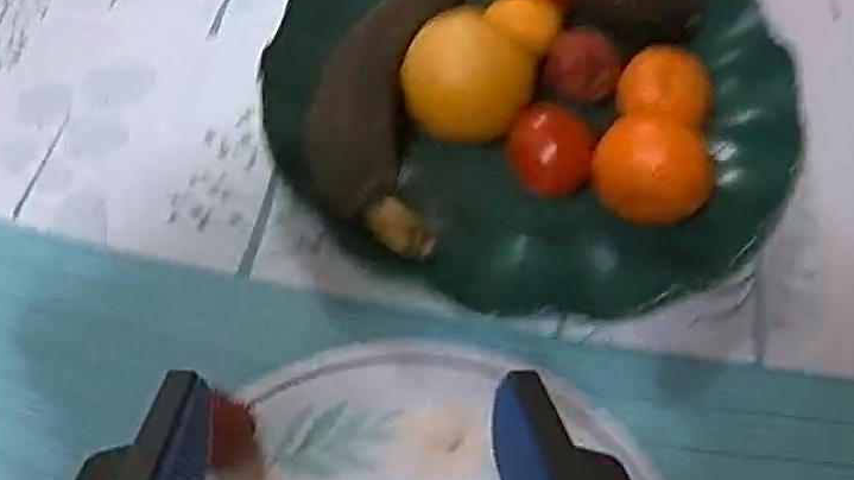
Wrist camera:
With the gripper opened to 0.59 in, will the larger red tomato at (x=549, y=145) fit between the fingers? no
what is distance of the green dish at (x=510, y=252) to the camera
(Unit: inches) 10.7 in
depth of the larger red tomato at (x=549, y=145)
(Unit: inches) 10.7 in
